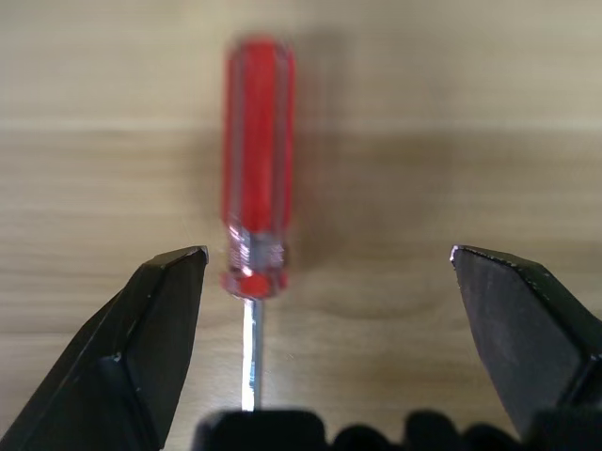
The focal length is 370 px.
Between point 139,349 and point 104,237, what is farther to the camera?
point 104,237

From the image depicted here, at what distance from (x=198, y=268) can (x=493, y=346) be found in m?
0.074

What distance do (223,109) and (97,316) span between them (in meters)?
0.094

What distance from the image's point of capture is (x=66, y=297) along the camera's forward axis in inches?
5.65

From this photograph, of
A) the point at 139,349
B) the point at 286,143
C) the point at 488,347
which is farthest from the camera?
the point at 286,143

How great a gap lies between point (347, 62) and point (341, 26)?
0.53 inches

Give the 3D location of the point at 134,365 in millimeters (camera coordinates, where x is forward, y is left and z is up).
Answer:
(63, 28, -24)

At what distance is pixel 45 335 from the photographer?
0.475 feet

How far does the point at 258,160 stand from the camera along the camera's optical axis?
0.412 ft

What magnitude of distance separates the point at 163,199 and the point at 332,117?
7.1 cm

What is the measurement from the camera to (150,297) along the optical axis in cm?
7.0

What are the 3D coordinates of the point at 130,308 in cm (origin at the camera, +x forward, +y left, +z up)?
(6.8, 3.1, -1.5)

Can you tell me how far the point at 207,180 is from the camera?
14.0cm

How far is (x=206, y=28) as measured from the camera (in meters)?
0.137

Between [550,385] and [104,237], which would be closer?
[550,385]

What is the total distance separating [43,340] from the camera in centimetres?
14.5

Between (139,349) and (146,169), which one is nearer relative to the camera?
(139,349)

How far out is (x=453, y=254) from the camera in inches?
4.24

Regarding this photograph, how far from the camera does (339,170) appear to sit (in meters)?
0.141

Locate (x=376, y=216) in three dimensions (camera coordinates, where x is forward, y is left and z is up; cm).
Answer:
(14.1, -2.9, 0.4)

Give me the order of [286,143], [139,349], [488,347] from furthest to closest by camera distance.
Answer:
[286,143] → [488,347] → [139,349]

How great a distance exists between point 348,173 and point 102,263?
10.0 cm

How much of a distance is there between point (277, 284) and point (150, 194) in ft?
0.195
